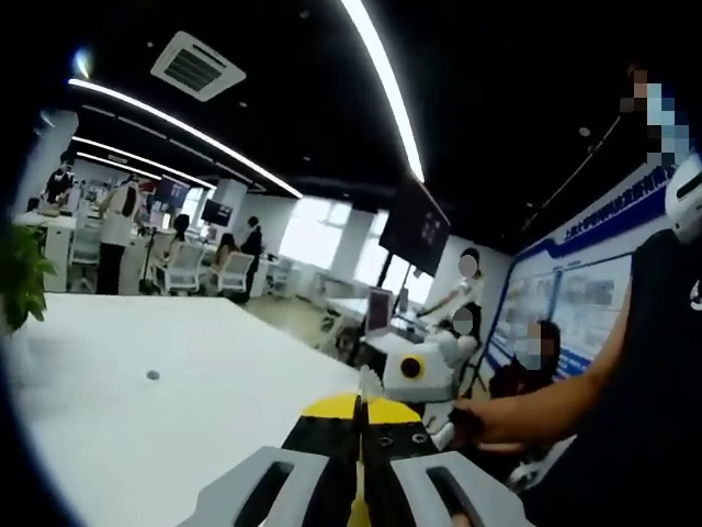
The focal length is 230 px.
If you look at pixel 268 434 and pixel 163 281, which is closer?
pixel 268 434

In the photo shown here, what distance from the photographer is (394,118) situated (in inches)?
65.77

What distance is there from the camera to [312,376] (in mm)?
755

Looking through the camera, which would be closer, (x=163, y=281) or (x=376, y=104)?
(x=163, y=281)

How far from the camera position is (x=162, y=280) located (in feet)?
5.95

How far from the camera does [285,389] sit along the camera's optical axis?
612mm

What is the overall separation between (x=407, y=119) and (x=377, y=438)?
85.70 inches

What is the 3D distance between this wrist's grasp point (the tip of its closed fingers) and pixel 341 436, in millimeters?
55

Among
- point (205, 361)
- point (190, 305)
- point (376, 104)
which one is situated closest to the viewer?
point (205, 361)

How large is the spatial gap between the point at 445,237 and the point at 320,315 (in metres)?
3.43

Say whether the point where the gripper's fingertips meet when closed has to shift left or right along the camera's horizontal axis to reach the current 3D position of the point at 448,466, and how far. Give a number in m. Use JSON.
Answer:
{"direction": "right", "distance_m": 0.027}

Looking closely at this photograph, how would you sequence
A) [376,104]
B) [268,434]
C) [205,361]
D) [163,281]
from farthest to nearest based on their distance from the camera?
[376,104]
[163,281]
[205,361]
[268,434]

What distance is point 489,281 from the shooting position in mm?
3963

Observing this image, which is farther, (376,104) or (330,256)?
(330,256)

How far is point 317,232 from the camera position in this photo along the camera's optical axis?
524.8cm

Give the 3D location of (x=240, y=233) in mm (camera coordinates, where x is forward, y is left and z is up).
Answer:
(5687, 3379, 1457)

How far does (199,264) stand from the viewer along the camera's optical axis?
2218mm

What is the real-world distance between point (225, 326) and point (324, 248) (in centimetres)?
443.2

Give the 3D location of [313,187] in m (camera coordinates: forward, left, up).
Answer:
(4.798, 1.111, 2.214)

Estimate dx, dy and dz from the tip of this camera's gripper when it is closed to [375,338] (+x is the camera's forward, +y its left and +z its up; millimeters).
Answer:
(956, -64, -199)

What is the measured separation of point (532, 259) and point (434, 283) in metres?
2.00

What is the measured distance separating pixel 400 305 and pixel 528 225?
2.88 metres

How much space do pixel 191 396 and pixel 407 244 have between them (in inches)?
37.94

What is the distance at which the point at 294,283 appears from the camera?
486.7 cm

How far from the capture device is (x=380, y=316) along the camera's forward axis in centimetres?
112.5

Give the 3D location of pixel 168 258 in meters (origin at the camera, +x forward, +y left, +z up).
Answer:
(1.856, 2.118, 0.299)

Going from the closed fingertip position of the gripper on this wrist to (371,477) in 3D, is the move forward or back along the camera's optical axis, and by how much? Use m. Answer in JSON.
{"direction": "back", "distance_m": 0.073}
